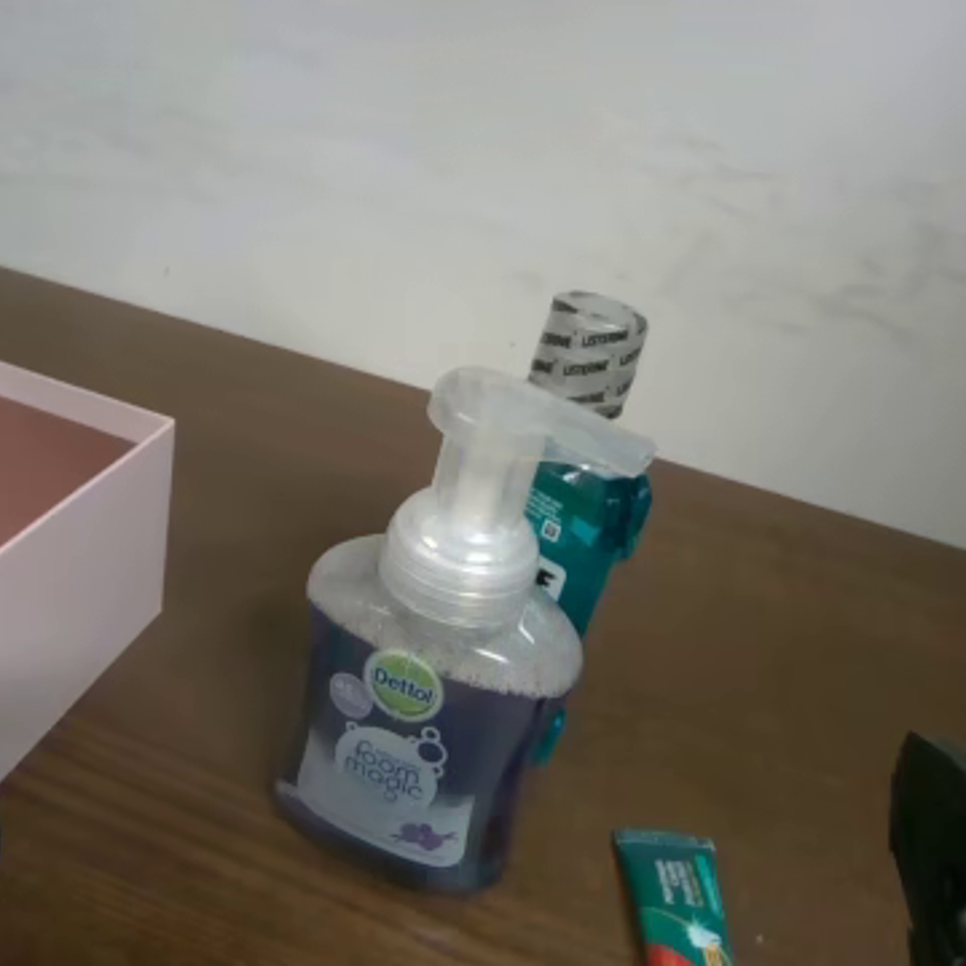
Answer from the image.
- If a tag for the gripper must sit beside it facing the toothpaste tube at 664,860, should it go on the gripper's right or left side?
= right
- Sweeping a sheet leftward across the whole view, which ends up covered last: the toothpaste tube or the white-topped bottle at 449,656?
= the white-topped bottle
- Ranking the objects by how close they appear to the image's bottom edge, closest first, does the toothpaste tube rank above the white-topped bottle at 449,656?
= yes
